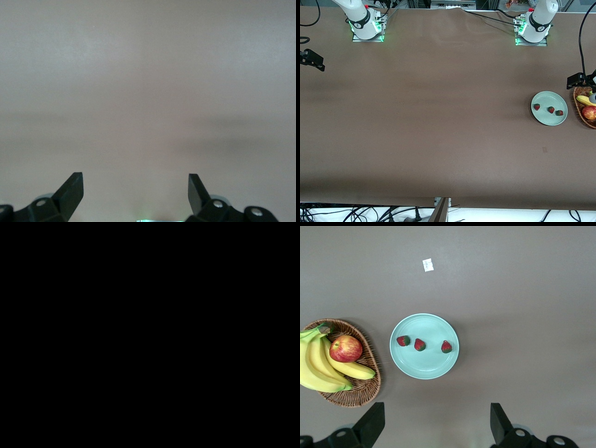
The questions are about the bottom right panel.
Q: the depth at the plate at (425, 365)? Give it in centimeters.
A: Around 55 cm
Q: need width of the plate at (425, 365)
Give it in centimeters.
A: Around 20 cm
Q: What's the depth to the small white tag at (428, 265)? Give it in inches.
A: Around 19 in
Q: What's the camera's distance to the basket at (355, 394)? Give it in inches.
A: Around 22 in
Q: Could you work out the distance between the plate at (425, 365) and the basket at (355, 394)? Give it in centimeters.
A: Around 24 cm
